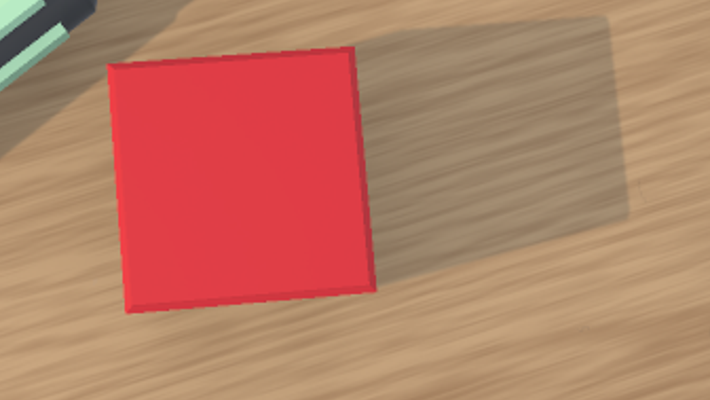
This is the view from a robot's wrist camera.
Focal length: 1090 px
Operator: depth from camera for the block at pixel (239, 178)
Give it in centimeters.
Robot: 17.6
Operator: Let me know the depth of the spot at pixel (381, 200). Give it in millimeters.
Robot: 220
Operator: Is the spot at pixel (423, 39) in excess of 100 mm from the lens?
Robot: yes
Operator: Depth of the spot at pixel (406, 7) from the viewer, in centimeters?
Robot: 22.4
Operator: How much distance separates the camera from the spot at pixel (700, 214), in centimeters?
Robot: 22.7
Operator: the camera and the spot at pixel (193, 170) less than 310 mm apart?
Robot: yes
